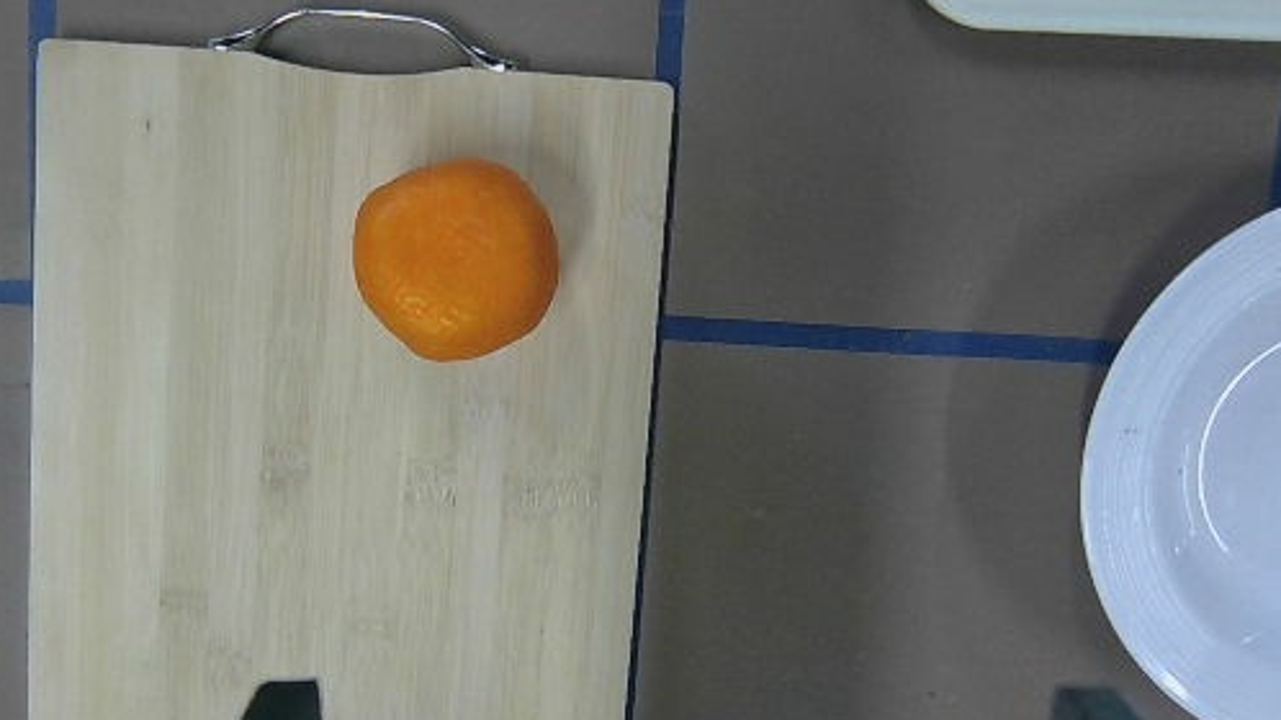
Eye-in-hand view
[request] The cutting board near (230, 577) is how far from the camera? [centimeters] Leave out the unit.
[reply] 47.7
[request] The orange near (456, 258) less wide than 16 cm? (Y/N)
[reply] Y
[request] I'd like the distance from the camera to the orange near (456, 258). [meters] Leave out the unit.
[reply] 0.408
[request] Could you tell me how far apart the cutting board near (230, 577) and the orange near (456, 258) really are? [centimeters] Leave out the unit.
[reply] 17.2
